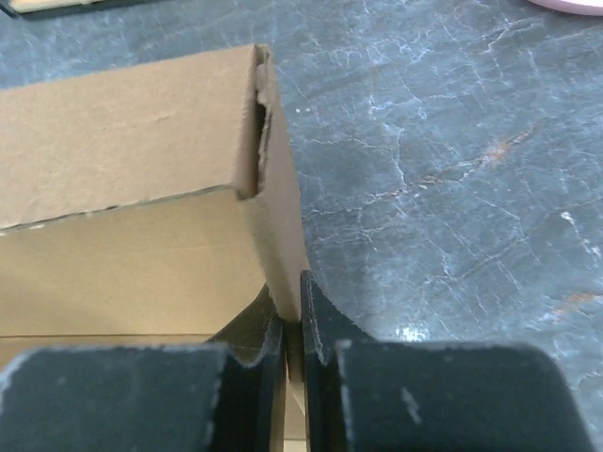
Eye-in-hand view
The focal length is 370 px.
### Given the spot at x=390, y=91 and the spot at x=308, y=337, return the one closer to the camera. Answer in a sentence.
The spot at x=308, y=337 is closer to the camera.

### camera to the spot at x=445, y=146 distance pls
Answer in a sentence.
It's roughly 24.0 centimetres from the lens.

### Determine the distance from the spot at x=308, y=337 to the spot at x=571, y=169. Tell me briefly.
Estimated: 22.6 centimetres.

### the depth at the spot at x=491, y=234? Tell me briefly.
Roughly 22.6 centimetres from the viewpoint.

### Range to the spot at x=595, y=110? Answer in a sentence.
It's 22.8 centimetres away.

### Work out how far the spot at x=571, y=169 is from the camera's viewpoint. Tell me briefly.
22.4 centimetres.

